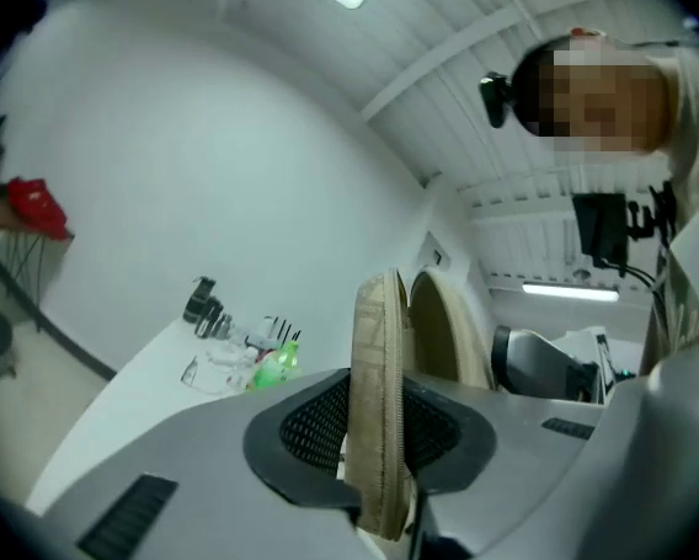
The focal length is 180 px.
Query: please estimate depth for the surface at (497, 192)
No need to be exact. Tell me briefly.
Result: Roughly 1.5 m.
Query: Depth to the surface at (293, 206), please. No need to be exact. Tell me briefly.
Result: The surface at (293, 206) sits about 1.2 m away.
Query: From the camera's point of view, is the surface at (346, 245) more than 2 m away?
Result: No
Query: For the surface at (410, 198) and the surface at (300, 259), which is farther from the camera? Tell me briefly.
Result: I think the surface at (410, 198).
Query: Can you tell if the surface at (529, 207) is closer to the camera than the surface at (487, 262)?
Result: Yes
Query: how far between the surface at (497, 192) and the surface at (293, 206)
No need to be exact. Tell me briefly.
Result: 1.9 m
